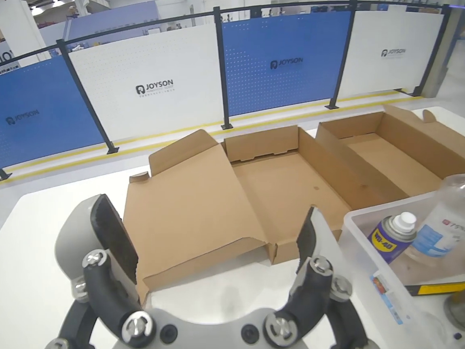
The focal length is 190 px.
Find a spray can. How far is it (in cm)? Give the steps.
Position in the image: (395, 232)
Endpoints: (382, 219), (407, 246)
Apparent span = √((407 - 382)² + (246 - 219)²) = 37 px
Physical span ≈ 4.4 cm
Distance from the camera = focal length × physical span / apparent span = 190 × 4.4 / 37 = 22.6 cm
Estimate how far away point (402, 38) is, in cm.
203.2
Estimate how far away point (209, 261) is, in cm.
27.5
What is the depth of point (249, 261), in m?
0.336
